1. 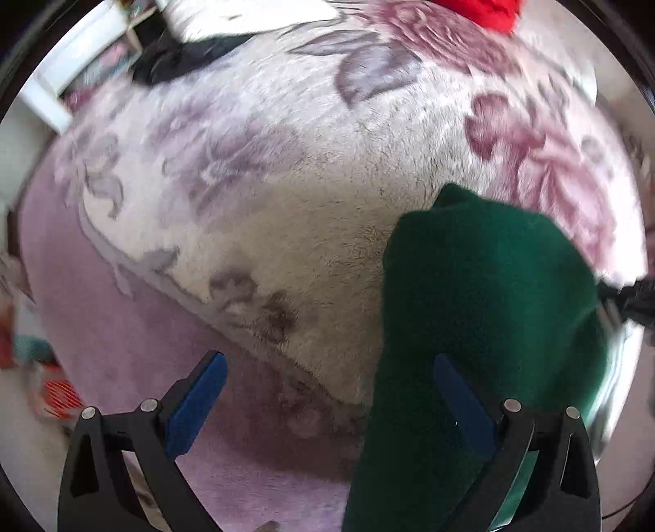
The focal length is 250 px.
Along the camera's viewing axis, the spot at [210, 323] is 193 millimetres out.
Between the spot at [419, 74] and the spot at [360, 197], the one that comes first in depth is the spot at [360, 197].
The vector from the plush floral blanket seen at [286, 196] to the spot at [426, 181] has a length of 137 millimetres.
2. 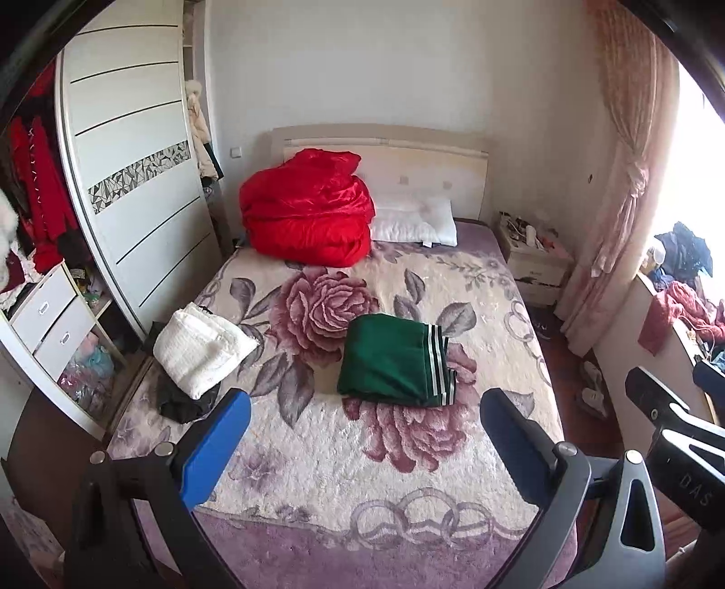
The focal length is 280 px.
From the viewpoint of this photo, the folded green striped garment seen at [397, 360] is 788 millimetres away.
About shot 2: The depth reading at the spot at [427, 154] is 1383 millimetres.
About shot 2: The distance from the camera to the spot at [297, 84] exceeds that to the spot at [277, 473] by 631 millimetres.
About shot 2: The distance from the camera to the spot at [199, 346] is 734 millimetres.
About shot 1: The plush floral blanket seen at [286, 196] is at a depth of 214 millimetres.
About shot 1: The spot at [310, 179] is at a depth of 217 millimetres.
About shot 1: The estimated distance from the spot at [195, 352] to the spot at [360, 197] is 198 millimetres.
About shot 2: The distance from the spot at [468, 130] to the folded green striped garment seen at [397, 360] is 1394 millimetres.
